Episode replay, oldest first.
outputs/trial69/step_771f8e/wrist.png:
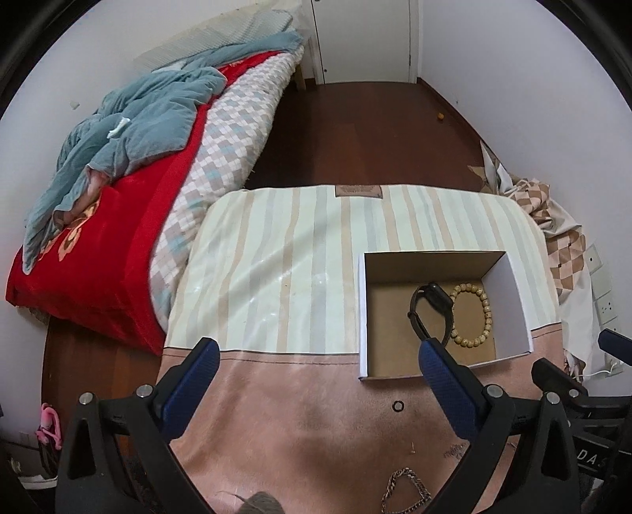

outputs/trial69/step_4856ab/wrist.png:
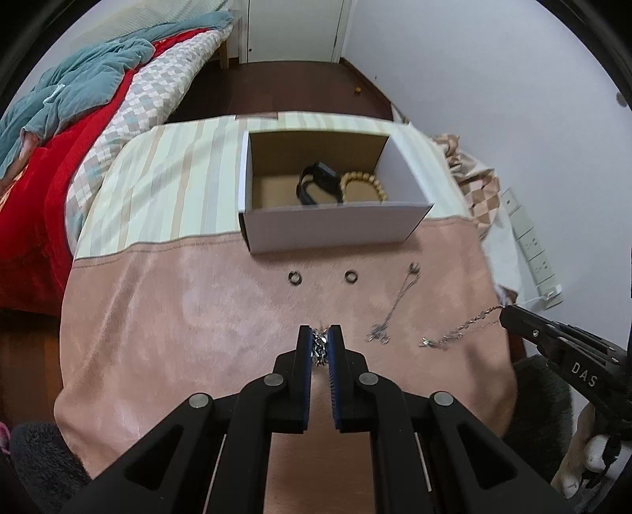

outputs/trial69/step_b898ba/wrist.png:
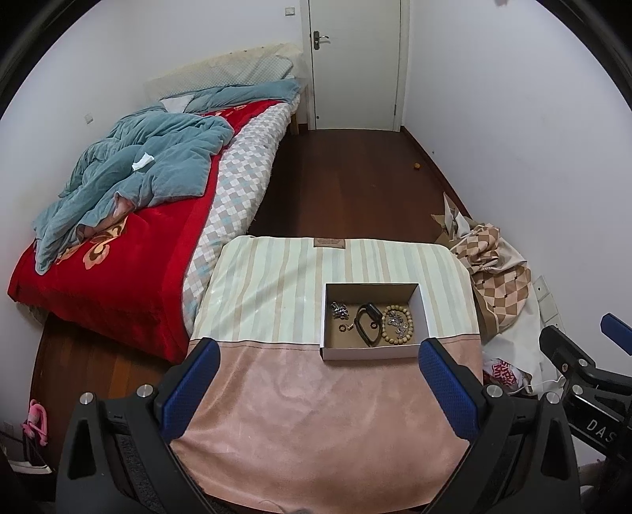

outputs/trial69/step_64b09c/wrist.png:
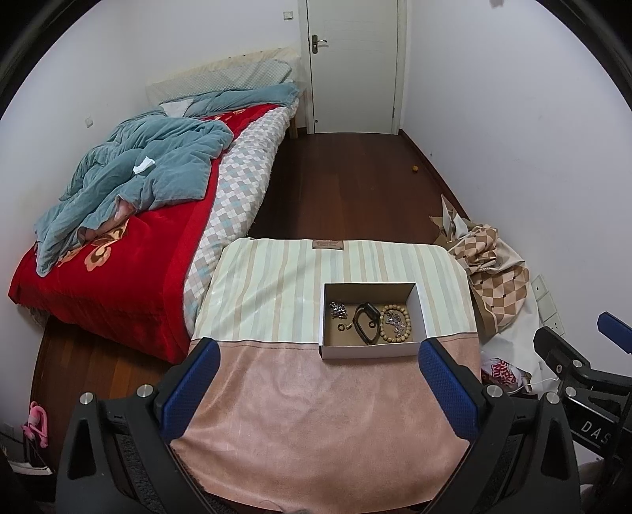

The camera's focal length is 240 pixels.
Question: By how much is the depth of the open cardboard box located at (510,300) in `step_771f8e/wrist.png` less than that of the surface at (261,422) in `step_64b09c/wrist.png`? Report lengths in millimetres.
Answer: 134 mm.

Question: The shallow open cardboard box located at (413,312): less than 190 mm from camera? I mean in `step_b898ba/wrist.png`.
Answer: No.

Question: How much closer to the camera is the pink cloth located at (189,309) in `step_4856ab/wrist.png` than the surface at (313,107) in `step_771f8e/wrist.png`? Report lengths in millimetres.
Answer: 1261 mm.

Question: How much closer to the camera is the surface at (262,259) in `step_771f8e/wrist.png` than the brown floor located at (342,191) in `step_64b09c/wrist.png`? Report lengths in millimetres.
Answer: 1182 mm.

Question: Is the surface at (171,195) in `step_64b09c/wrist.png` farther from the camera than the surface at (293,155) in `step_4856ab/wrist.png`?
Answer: Yes.

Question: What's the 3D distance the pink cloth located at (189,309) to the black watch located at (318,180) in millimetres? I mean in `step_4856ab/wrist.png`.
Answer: Roughly 209 mm.

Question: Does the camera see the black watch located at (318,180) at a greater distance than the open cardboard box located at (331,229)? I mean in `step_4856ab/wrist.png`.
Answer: Yes.

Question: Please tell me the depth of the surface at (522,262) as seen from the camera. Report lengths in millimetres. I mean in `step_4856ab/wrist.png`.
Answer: Roughly 630 mm.

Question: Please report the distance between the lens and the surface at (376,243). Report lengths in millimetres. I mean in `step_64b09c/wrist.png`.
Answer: Roughly 586 mm.

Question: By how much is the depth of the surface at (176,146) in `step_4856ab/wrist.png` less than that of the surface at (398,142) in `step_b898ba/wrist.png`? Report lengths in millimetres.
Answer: 1663 mm.

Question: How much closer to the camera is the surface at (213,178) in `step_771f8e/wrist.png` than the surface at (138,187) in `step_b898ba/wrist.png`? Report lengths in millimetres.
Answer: 188 mm.

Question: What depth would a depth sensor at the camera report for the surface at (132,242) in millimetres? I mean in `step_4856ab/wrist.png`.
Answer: Roughly 226 mm.

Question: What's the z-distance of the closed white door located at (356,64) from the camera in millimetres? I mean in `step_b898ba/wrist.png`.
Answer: Roughly 1573 mm.

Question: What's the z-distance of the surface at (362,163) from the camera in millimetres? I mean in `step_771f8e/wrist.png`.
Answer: Roughly 1089 mm.

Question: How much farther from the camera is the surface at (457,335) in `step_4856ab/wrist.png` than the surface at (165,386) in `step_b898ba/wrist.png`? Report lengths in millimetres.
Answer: 165 mm.

